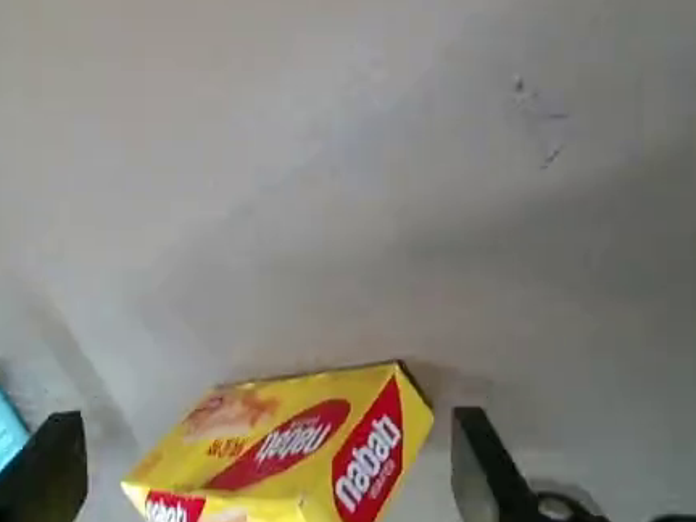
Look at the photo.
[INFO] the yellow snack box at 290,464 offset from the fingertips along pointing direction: 13 centimetres.
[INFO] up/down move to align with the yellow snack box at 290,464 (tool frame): Down 9 centimetres.
